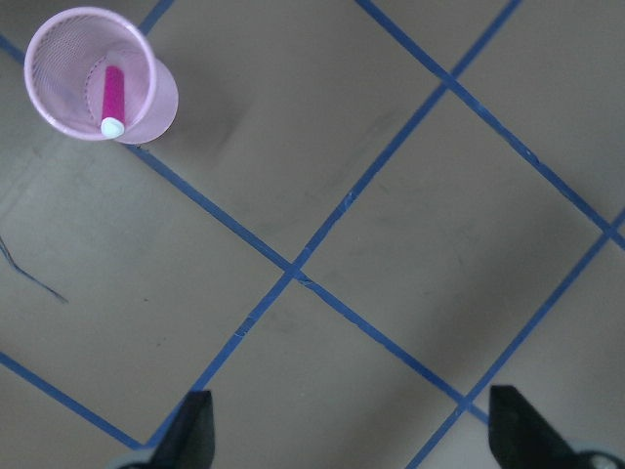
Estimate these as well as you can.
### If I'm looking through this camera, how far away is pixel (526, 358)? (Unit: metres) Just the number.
0.487

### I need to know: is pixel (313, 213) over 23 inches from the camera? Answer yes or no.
No.

